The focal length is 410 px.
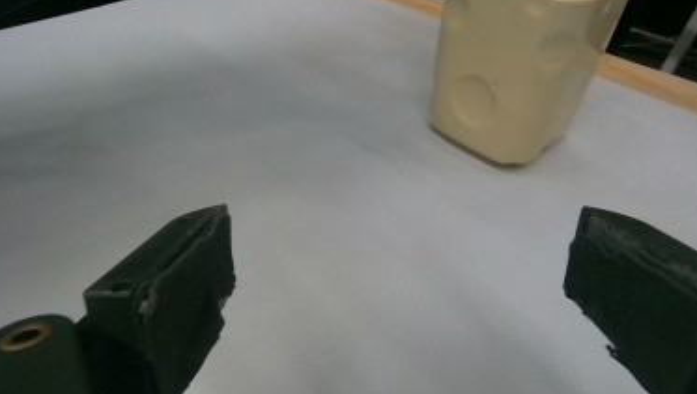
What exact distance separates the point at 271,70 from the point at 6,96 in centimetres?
21.1

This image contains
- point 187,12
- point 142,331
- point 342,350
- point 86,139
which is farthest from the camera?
point 187,12

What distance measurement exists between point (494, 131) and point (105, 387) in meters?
0.233

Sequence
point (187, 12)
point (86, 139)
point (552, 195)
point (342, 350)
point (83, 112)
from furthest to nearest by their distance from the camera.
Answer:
point (187, 12)
point (83, 112)
point (86, 139)
point (552, 195)
point (342, 350)

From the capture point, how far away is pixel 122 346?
63 millimetres

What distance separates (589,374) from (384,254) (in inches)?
4.25

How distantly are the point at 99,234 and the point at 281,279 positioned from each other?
110mm

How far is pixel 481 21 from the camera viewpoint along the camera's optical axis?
21.7cm

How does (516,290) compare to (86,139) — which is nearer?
(516,290)

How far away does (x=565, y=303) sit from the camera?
7.68 inches

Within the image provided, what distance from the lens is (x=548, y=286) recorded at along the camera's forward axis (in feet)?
0.663

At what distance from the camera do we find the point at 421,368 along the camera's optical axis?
0.174 m

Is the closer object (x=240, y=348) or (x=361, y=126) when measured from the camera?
(x=240, y=348)

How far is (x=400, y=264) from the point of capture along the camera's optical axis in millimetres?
213

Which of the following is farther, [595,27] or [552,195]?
[552,195]

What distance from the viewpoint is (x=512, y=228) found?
0.752 ft

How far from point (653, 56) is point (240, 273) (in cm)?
193.7

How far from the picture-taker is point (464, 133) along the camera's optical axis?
265mm

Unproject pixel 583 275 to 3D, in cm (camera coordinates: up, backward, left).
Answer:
(-1.7, -8.4, -5.0)

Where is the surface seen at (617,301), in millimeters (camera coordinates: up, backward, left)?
(-20, -76, -52)

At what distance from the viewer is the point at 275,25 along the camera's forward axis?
1.382 feet

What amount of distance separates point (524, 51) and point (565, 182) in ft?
0.310

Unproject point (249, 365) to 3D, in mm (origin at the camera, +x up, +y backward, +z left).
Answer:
(-74, -177, 43)
